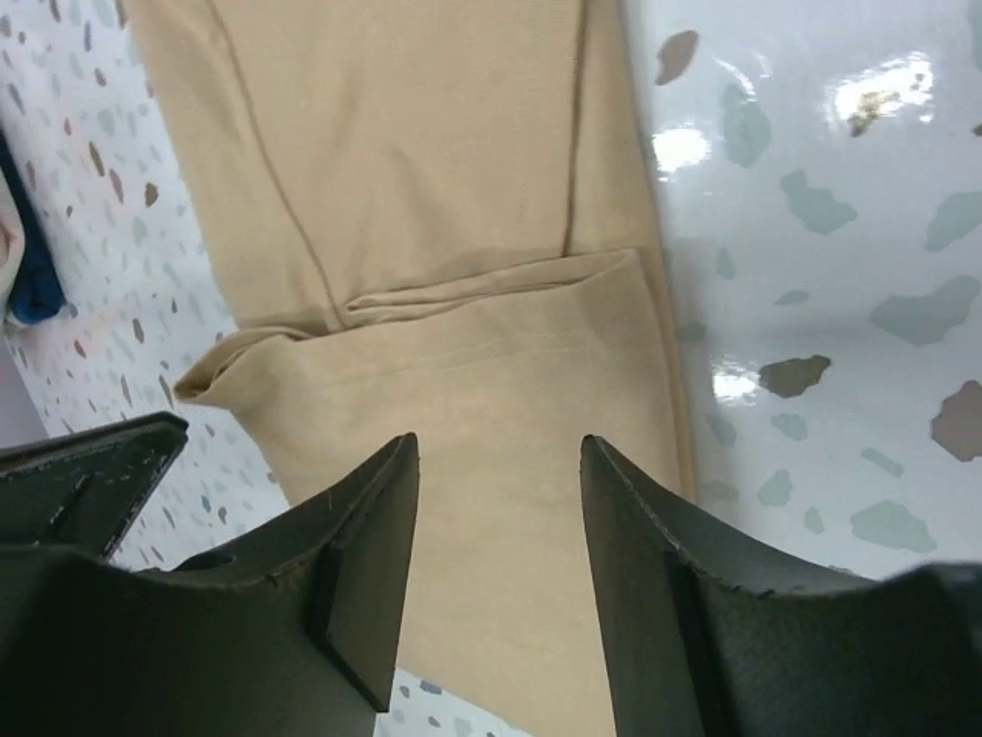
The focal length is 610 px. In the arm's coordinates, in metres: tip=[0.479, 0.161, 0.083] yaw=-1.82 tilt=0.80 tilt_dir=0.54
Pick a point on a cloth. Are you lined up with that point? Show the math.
Cloth: pixel (418, 177)
Spot straight below the gripper: (599, 388)
Offset right in the image ~ -0.079 m
Offset up in the image ~ 0.062 m
Image right, in the arm's axes = (cos(yaw), sin(yaw)) = (cos(-1.82), sin(-1.82)) = (-0.247, -0.969)
Image up, in the arm's axes = (-sin(yaw), cos(yaw)) = (0.969, -0.247)
Move = offset right * image right + offset up * image up = -0.079 * (-0.247, -0.969) + 0.062 * (0.969, -0.247) = (0.080, 0.061) m
Target = tip + move = (0.479, 0.161) + (0.080, 0.061) = (0.559, 0.222) m
Distance to move = sqrt(0.080**2 + 0.061**2) = 0.101 m
Lined up (within 0.02 m)? 0.101 >= 0.02, so no
